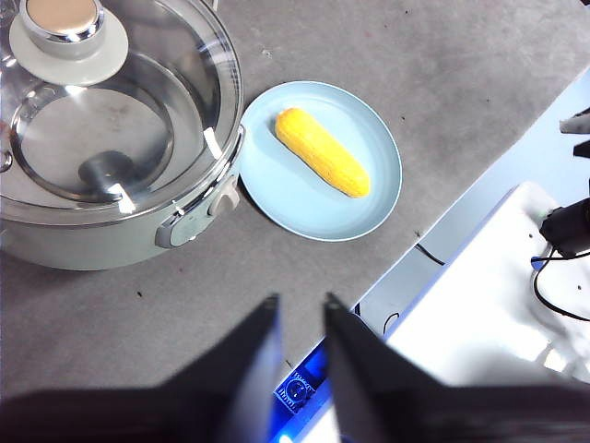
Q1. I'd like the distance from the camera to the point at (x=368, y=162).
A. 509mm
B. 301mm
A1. A

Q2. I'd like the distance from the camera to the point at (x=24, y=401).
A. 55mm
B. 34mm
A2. A

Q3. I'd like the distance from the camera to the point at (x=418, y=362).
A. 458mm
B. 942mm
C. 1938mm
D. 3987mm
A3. A

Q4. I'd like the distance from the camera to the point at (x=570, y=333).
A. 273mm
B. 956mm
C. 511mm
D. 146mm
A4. C

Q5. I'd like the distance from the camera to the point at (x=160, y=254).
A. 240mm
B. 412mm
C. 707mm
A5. B

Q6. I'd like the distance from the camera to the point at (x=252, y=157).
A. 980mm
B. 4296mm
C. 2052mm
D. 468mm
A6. D

